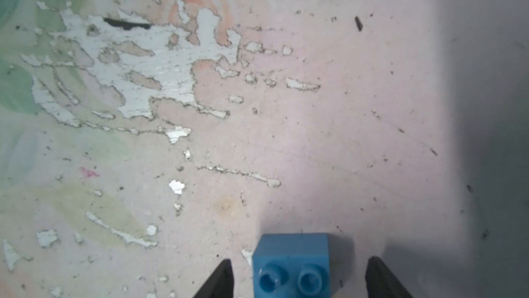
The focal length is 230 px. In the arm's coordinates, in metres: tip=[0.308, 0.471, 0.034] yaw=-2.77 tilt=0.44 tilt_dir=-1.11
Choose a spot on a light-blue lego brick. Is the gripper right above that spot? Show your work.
Light-blue lego brick: at (292, 282)
Spot straight below the gripper: (296, 267)
Offset right in the picture ~ -0.002 m
Offset up in the picture ~ -0.002 m
Picture right, in the arm's axes = (cos(yaw), sin(yaw)) = (cos(-2.77), sin(-2.77)) = (-0.932, -0.363)
Picture up, in the arm's axes = (-sin(yaw), cos(yaw)) = (0.363, -0.932)
Move = offset right * picture right + offset up * picture up = -0.002 * (-0.932, -0.363) + (-0.002) * (0.363, -0.932) = (0.001, 0.003) m
New position = tip + move = (0.308, 0.471) + (0.001, 0.003) = (0.309, 0.474) m
Distance to move = sqrt(0.001**2 + 0.003**2) = 0.003 m
Lined up (within 0.02 m)? 0.003 < 0.02, so yes
